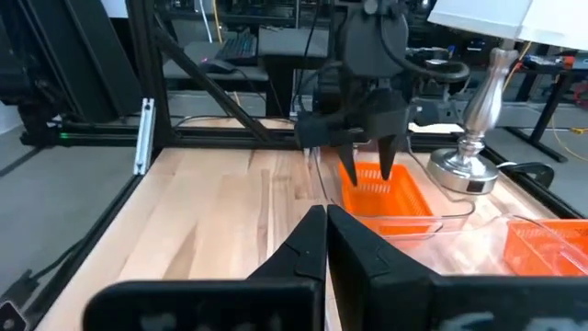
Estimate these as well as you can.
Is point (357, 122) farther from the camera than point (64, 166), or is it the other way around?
Point (64, 166).
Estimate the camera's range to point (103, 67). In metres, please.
Roughly 2.77 metres.
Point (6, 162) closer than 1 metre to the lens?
No.
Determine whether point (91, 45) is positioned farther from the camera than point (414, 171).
Yes.
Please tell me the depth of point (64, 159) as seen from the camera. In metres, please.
Roughly 2.35 metres.
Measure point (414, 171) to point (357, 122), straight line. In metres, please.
Roughly 0.30 metres.
